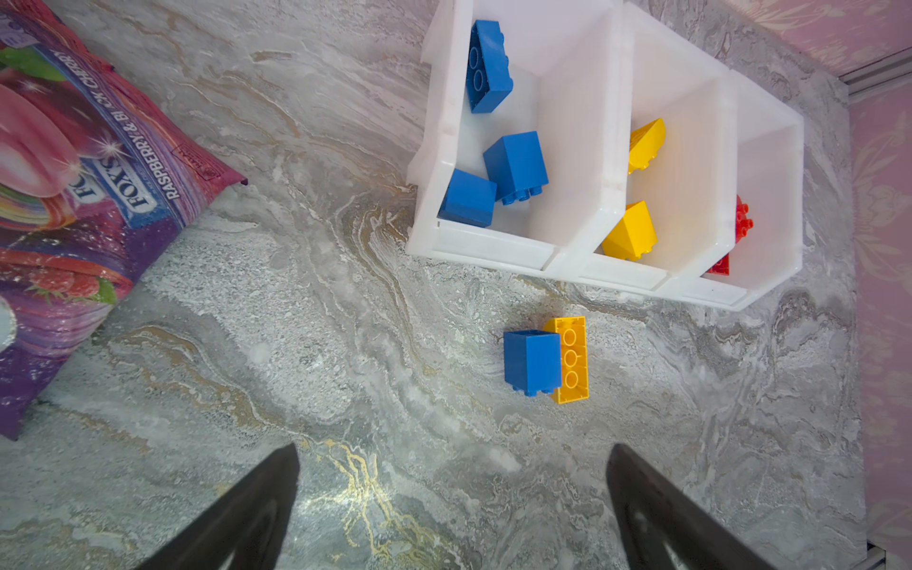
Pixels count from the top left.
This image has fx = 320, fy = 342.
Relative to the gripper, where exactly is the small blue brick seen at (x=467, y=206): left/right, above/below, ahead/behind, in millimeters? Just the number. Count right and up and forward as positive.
+11, +27, +171
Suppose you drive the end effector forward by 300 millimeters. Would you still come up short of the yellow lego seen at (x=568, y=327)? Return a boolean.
False
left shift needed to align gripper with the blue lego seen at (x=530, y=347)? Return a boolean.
False
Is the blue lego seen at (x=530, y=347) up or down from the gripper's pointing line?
down
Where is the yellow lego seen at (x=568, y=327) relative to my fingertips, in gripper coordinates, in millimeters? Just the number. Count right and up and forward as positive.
+98, -68, +163
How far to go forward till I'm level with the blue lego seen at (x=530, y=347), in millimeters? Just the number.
127
